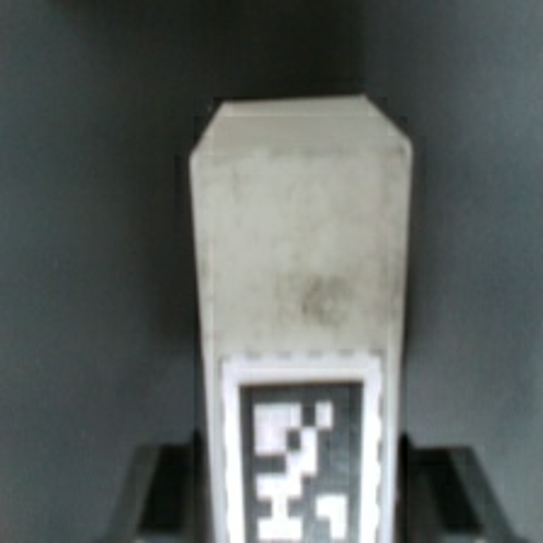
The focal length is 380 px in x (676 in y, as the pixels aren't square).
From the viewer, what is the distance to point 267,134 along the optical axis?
61mm

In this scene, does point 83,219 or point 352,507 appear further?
point 83,219

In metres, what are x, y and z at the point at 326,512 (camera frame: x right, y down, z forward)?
(0.009, 0.023, 0.065)

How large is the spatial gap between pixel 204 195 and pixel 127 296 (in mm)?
44

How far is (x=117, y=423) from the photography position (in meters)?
0.10

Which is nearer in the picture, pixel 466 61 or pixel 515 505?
pixel 466 61

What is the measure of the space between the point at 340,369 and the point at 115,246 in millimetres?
55

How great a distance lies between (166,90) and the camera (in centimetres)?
8.0

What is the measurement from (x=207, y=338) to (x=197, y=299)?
0.03m

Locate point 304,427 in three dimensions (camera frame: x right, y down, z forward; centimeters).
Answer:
(0.5, 1.5, 6.2)

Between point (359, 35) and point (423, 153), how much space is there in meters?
0.02

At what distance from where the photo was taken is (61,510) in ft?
0.33

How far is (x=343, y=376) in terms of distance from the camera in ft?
0.20

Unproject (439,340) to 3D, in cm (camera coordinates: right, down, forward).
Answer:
(3.9, 1.0, 9.1)

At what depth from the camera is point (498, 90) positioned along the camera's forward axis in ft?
0.26

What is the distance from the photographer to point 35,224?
0.09m

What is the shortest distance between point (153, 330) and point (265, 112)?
4.1 cm

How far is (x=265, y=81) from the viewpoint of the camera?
8.0 cm

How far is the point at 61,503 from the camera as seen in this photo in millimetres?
101

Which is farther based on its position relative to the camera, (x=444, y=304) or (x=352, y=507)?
(x=444, y=304)

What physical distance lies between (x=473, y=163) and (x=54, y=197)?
0.09 m
